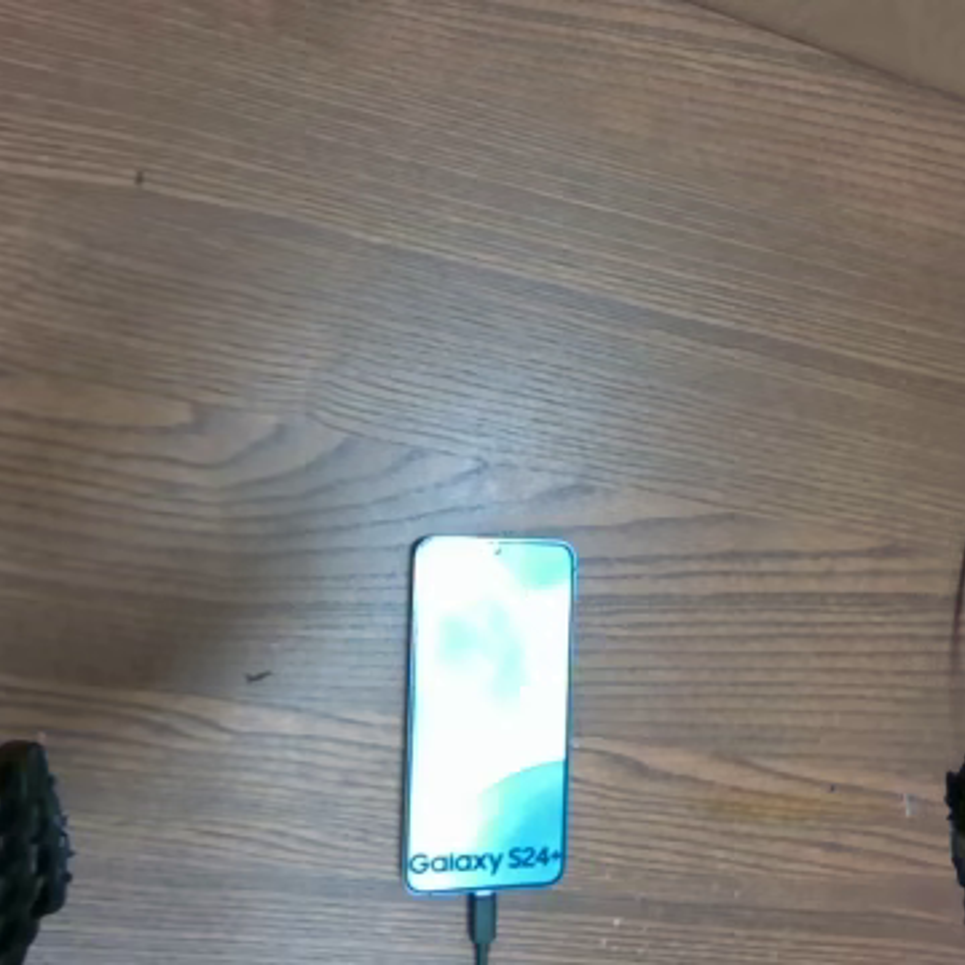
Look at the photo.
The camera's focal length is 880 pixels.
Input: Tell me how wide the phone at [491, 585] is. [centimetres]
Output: ~7.4 centimetres
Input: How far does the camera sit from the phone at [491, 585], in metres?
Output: ~0.392 metres
